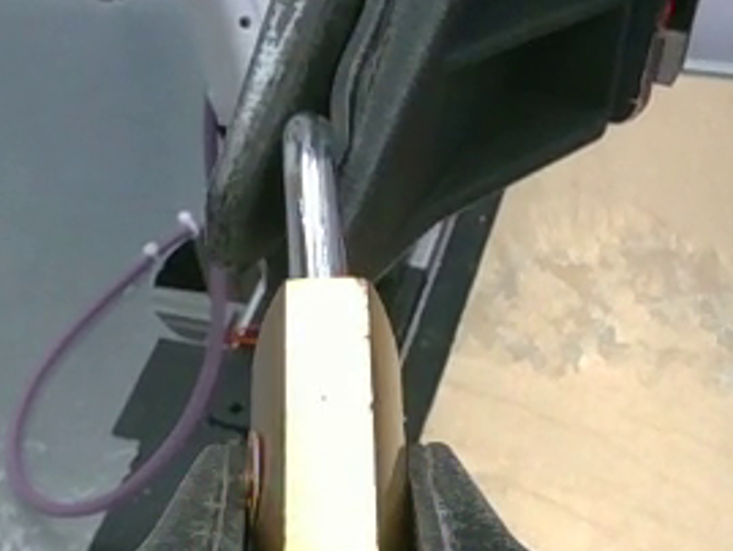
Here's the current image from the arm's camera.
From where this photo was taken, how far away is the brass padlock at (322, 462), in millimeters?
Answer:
121
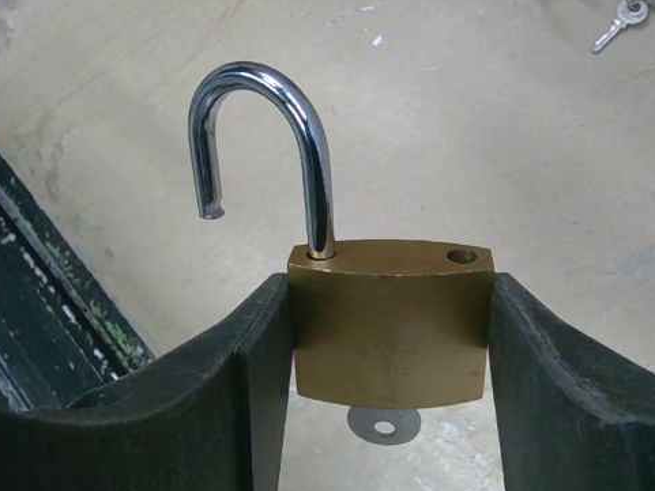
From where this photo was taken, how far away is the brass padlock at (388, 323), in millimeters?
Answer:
136
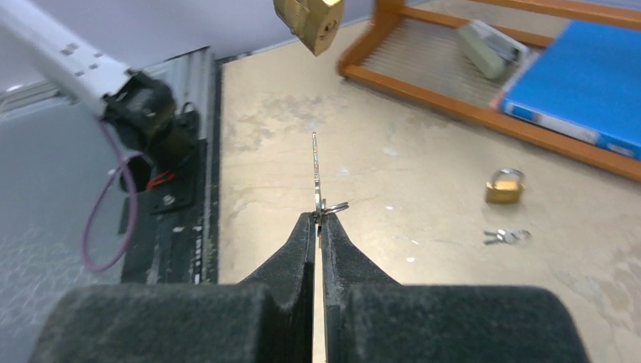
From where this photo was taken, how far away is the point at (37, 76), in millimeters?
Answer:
901
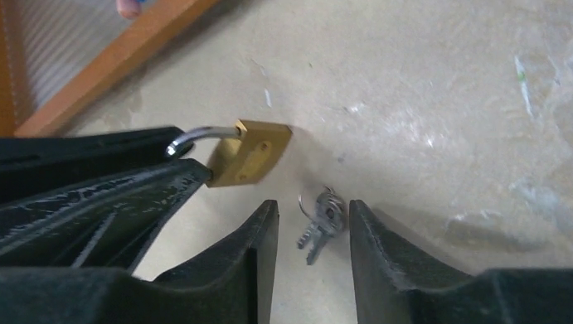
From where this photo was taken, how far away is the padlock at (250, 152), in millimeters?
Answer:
164
